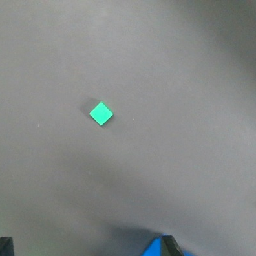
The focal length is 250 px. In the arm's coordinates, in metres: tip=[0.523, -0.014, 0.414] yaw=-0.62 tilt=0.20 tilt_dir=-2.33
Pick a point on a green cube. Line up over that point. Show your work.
Green cube: at (101, 114)
Going straight down, the gripper lands at: (103, 133)
Gap right in the picture ≈ -0.002 m
Gap up in the picture ≈ 0.044 m
Picture right, in the arm's axes = (cos(yaw), sin(yaw)) = (cos(-0.62), sin(-0.62)) = (0.814, -0.581)
Picture up, in the arm's axes = (-sin(yaw), cos(yaw)) = (0.581, 0.814)
Move = gap right × picture right + gap up × picture up = -0.002 × (0.814, -0.581) + 0.044 × (0.581, 0.814) = (0.024, 0.037) m
Goal = tip + move = (0.523, -0.014) + (0.024, 0.037) = (0.547, 0.023) m
Length of the move = √(0.024² + 0.037²) = 0.044 m
Already lined up (within 0.02 m)? 0.044 ≥ 0.02, so no
